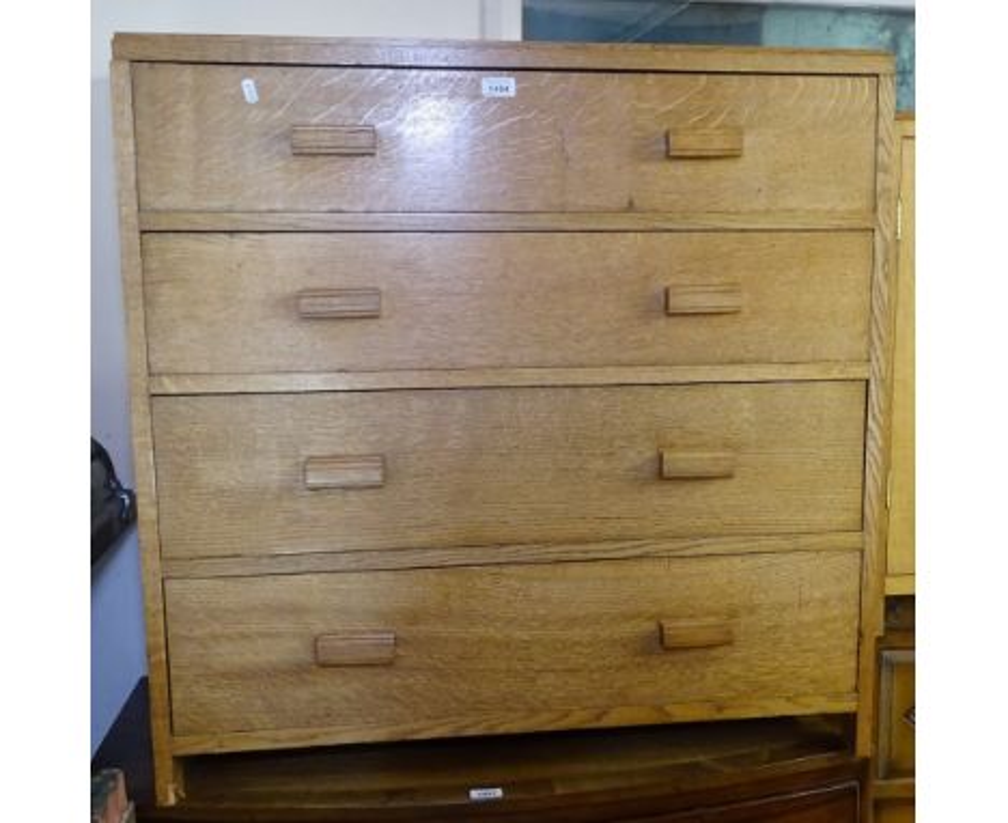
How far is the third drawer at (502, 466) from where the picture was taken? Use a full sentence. Measured from the camera, the third drawer at (502, 466) is 4.5 ft away.
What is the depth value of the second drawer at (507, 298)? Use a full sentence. The range from the camera to the second drawer at (507, 298) is 4.4 ft.
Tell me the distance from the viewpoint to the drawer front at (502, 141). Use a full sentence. Seen from the camera, the drawer front at (502, 141) lies at a depth of 4.4 ft.
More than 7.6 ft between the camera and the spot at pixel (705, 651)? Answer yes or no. no
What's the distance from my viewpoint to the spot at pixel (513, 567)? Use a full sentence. The spot at pixel (513, 567) lies at roughly 4.5 ft from the camera.
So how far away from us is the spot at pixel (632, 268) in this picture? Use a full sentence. In this image, the depth of the spot at pixel (632, 268) is roughly 4.5 ft.
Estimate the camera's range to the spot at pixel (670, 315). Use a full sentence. The spot at pixel (670, 315) appears at a camera distance of 4.5 ft.
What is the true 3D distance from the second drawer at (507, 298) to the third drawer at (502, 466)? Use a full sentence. The second drawer at (507, 298) and the third drawer at (502, 466) are 0.6 ft apart.
